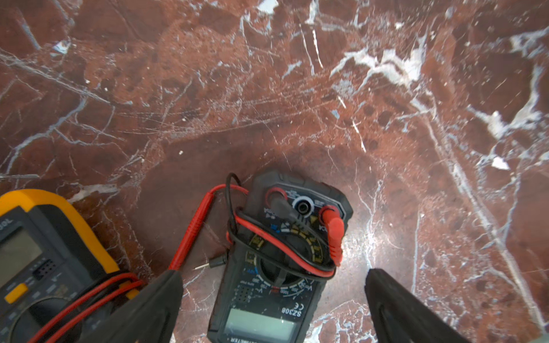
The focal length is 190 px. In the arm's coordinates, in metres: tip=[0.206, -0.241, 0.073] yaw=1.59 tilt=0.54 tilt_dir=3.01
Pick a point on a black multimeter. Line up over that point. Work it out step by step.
Black multimeter: at (261, 297)
Where the gripper would land: (270, 264)
Error right in the picture ≈ -0.005 m
Error up in the picture ≈ -0.024 m
Picture right, in the arm's axes = (cos(yaw), sin(yaw)) = (cos(1.59), sin(1.59)) = (-0.019, 1.000)
Picture up, in the arm's axes = (-sin(yaw), cos(yaw)) = (-1.000, -0.019)
Move = error right × picture right + error up × picture up = -0.005 × (-0.019, 1.000) + (-0.024) × (-1.000, -0.019) = (0.024, -0.005) m
New position = tip + move = (0.206, -0.241) + (0.024, -0.005) = (0.230, -0.246) m
Distance to move = √(0.024² + (-0.005)²) = 0.025 m
Lined up before moving (within 0.02 m)? 0.025 ≥ 0.02, so no
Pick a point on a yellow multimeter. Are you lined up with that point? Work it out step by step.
Yellow multimeter: at (45, 252)
Where the gripper would land: (270, 264)
Error right in the picture ≈ -0.139 m
Error up in the picture ≈ 0.006 m
Picture right, in the arm's axes = (cos(yaw), sin(yaw)) = (cos(1.59), sin(1.59)) = (-0.019, 1.000)
Picture up, in the arm's axes = (-sin(yaw), cos(yaw)) = (-1.000, -0.019)
Move = error right × picture right + error up × picture up = -0.139 × (-0.019, 1.000) + 0.006 × (-1.000, -0.019) = (-0.003, -0.139) m
New position = tip + move = (0.206, -0.241) + (-0.003, -0.139) = (0.203, -0.380) m
Distance to move = √((-0.003)² + (-0.139)²) = 0.139 m
Lined up (within 0.02 m)? 0.139 ≥ 0.02, so no
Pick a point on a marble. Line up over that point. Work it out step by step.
Marble: at (297, 89)
Where the gripper would land: (270, 264)
Error right in the picture ≈ 0.026 m
Error up in the picture ≈ 0.120 m
Picture right, in the arm's axes = (cos(yaw), sin(yaw)) = (cos(1.59), sin(1.59)) = (-0.019, 1.000)
Picture up, in the arm's axes = (-sin(yaw), cos(yaw)) = (-1.000, -0.019)
Move = error right × picture right + error up × picture up = 0.026 × (-0.019, 1.000) + 0.120 × (-1.000, -0.019) = (-0.120, 0.024) m
New position = tip + move = (0.206, -0.241) + (-0.120, 0.024) = (0.086, -0.217) m
Distance to move = √((-0.120)² + 0.024²) = 0.122 m
Lined up before moving (within 0.02 m)? 0.122 ≥ 0.02, so no
